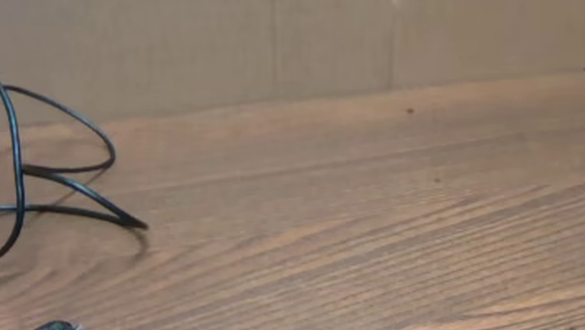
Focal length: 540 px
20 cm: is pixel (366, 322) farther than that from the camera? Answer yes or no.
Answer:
yes
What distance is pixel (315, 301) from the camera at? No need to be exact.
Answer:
35 cm or so.
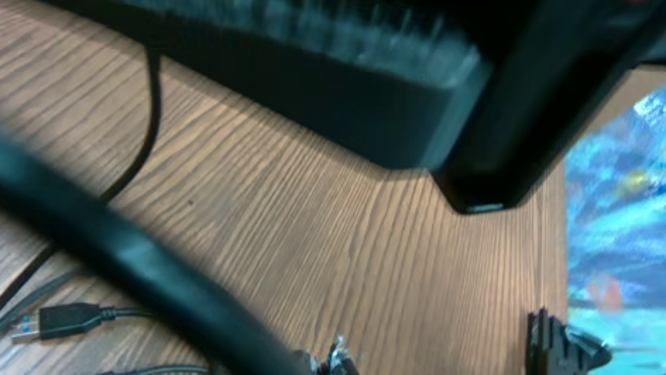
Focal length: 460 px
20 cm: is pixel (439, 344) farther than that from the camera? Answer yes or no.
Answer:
yes
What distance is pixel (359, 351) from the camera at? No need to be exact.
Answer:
33 cm or so.
